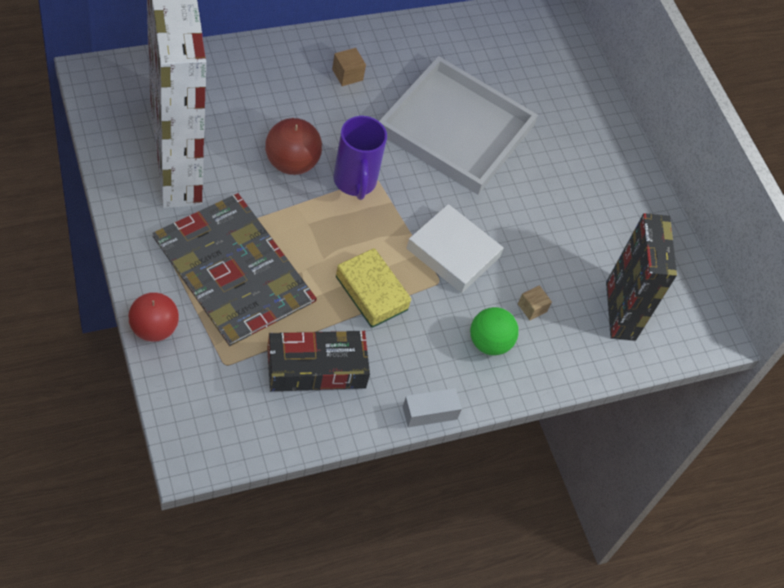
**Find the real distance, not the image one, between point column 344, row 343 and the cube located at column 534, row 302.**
0.28 m

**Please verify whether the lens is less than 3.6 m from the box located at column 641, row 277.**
Yes

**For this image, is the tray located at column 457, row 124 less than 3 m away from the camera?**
Yes

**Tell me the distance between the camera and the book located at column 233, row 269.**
1.74 m

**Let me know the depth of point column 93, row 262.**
2.40 m

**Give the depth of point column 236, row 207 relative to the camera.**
1.79 m

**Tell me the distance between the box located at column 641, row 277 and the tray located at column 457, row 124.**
0.43 m

